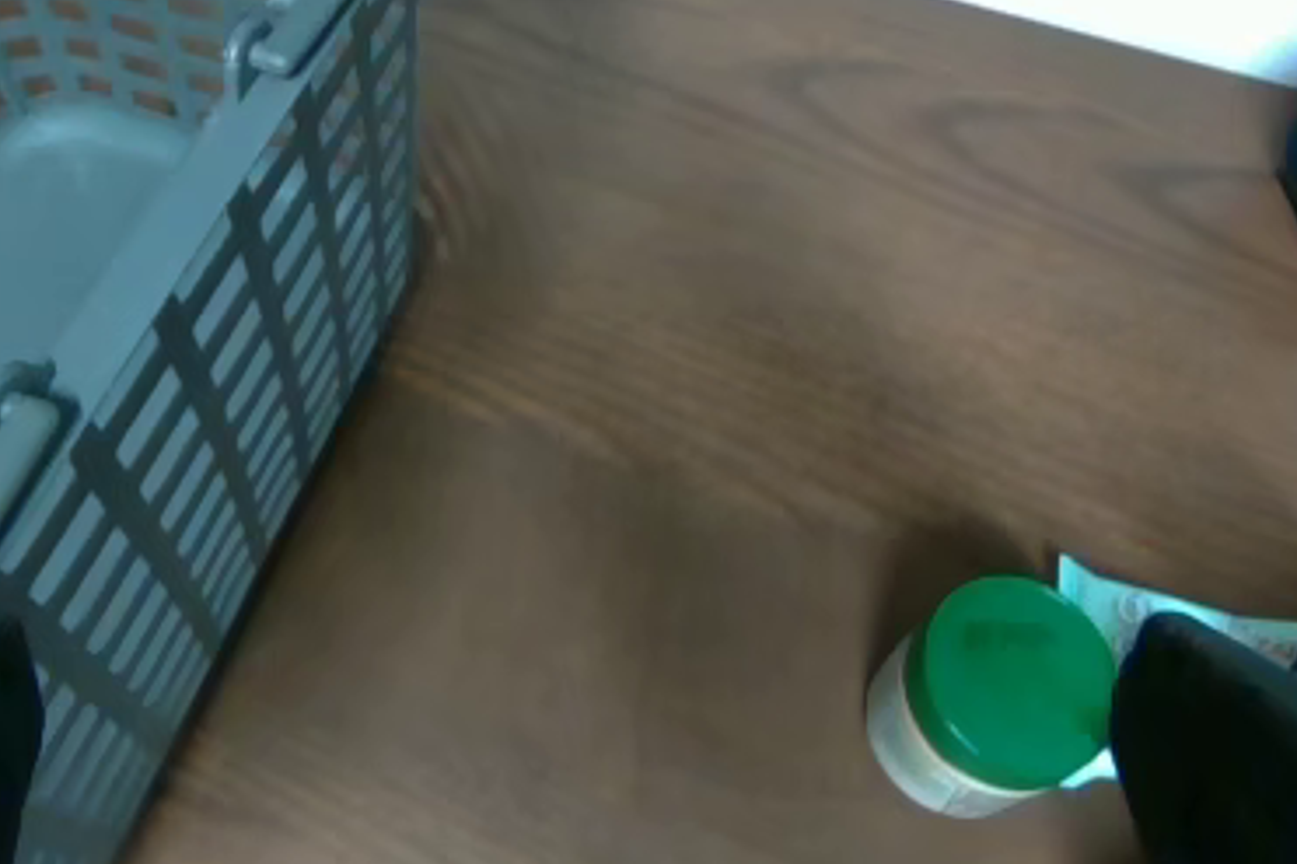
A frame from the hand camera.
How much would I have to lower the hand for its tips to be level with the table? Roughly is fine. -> 37 cm
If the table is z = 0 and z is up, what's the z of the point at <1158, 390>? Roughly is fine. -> 0 cm
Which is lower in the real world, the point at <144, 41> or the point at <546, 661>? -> the point at <546, 661>
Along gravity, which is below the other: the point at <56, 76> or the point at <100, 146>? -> the point at <100, 146>
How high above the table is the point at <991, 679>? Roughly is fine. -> 8 cm
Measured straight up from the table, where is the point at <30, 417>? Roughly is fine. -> 28 cm
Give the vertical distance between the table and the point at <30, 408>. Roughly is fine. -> 28 cm
